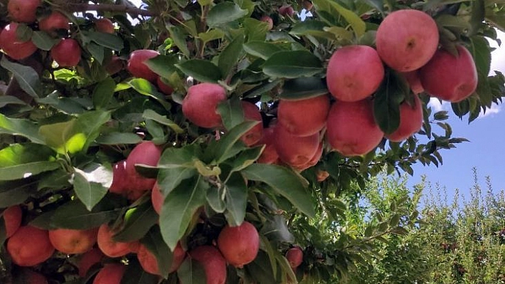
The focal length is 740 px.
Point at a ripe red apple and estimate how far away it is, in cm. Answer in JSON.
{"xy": [406, 39], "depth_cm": 83.6}
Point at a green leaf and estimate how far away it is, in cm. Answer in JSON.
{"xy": [282, 184], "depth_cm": 88.3}
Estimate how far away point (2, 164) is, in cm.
92.1
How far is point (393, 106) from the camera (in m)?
0.893
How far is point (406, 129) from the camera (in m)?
0.938
